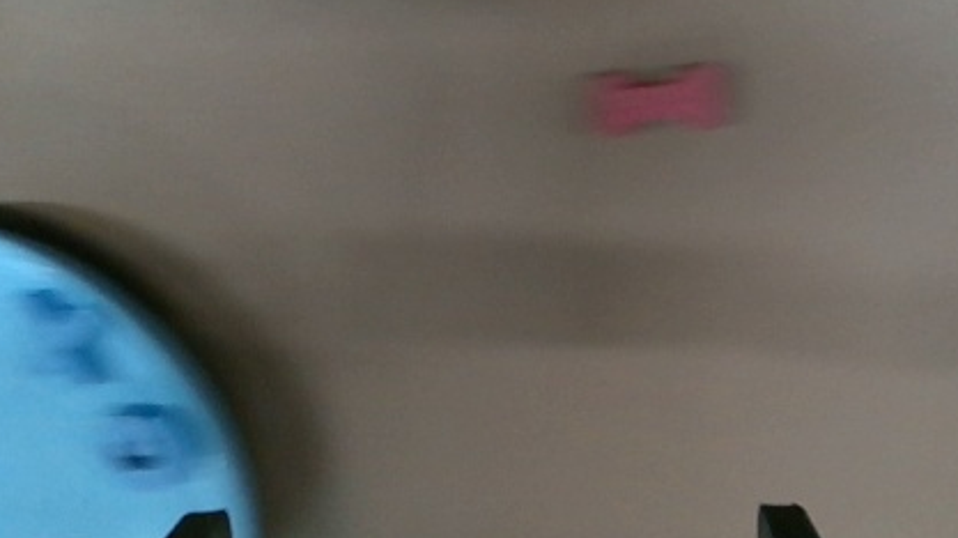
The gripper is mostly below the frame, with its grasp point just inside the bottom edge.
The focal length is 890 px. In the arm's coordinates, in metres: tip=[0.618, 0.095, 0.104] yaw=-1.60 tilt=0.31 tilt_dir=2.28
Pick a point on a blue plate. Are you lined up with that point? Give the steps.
Blue plate: at (17, 433)
Where the gripper would land: (600, 284)
Error right in the image ≈ -0.216 m
Error up in the image ≈ -0.076 m
Image right, in the arm's axes = (cos(yaw), sin(yaw)) = (cos(-1.60), sin(-1.60)) = (-0.029, -1.000)
Image up, in the arm's axes = (-sin(yaw), cos(yaw)) = (1.000, -0.029)
Move = error right · image right + error up · image up = -0.216 · (-0.029, -1.000) + (-0.076) · (1.000, -0.029) = (-0.070, 0.218) m
Goal = tip + move = (0.618, 0.095) + (-0.070, 0.218) = (0.548, 0.313) m
Distance to move = √((-0.070)² + 0.218²) = 0.229 m
Lined up (within 0.02 m)? 0.229 ≥ 0.02, so no
